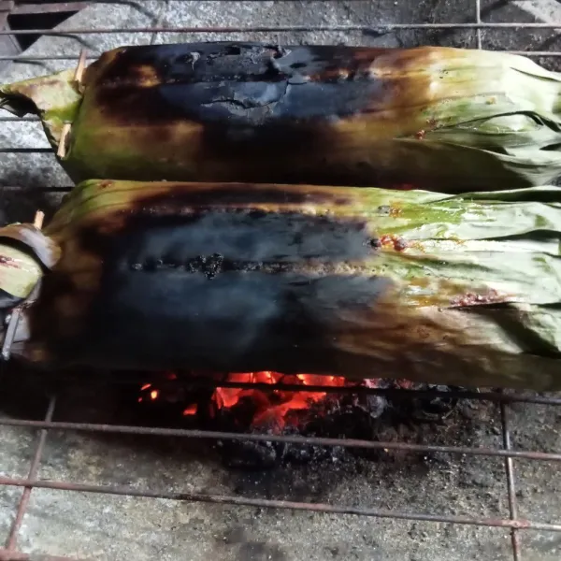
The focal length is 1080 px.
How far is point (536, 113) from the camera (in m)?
0.688
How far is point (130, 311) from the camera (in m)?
0.647
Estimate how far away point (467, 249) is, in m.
0.633
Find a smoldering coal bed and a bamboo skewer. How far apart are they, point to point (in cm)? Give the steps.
Smoldering coal bed: at (296, 414), depth ~ 76.3 cm
Bamboo skewer: at (68, 124), depth ~ 73.6 cm
Offset across the image ~ 25.3 cm
Depth offset = 76.3 - 73.6 = 2.7 cm
Total distance = sqrt(offset across the image**2 + depth offset**2) = sqrt(25.3**2 + 2.7**2) = 25.4 cm
